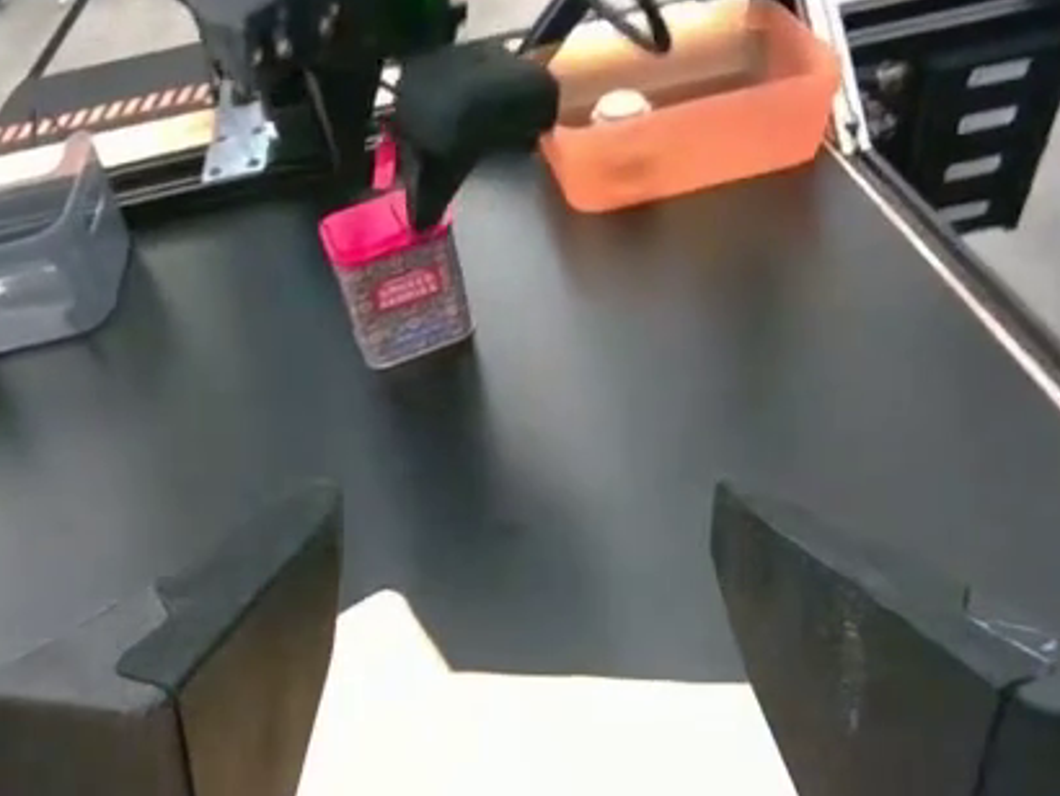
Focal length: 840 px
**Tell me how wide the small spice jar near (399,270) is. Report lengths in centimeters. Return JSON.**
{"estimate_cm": 6.3}

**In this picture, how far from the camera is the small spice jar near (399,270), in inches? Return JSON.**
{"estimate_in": 17.4}

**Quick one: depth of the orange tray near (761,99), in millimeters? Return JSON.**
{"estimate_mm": 514}

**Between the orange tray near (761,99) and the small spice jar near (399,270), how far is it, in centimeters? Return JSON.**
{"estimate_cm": 25.6}

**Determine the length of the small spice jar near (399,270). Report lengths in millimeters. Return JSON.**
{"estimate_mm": 92}

